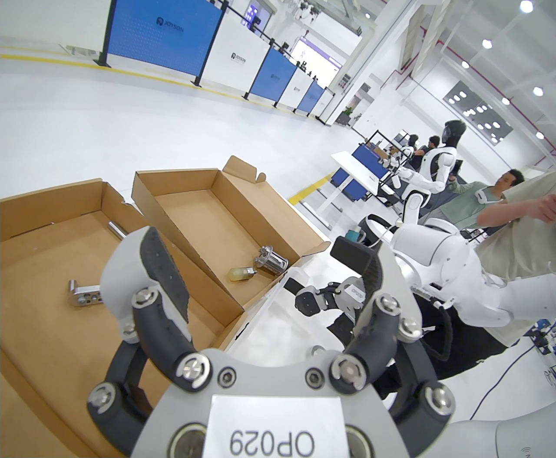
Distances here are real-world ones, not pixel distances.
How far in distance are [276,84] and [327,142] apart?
203.8cm

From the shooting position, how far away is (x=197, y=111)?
8.351 feet

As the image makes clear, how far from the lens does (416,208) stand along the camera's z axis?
217.0 centimetres

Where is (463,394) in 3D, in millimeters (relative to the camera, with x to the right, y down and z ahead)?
(1937, 1615, 1866)

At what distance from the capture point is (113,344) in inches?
9.67

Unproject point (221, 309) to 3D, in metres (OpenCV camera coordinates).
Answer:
(-0.077, 0.119, 0.327)

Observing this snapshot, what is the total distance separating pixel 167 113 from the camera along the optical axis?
2095 millimetres

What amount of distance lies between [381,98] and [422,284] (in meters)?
8.177

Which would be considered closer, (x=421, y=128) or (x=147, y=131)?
(x=147, y=131)

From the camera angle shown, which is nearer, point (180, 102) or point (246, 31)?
point (180, 102)

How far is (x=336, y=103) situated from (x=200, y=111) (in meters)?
5.271

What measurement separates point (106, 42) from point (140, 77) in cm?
43.5

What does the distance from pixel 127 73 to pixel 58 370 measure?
317.3 cm

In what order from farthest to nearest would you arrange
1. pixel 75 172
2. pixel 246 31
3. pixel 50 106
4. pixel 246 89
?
pixel 246 89, pixel 246 31, pixel 50 106, pixel 75 172

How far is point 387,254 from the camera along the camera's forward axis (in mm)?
110

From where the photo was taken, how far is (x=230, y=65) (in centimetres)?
334.3

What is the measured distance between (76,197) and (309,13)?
7771mm

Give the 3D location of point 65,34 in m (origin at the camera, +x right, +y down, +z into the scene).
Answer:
(-1.929, -1.877, 1.666)

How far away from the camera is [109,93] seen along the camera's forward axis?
1781 millimetres

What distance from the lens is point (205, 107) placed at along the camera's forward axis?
9.050 ft

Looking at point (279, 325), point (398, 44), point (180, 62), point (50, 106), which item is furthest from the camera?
point (398, 44)

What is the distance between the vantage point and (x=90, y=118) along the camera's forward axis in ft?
4.739

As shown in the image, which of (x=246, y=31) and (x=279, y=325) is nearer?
(x=279, y=325)
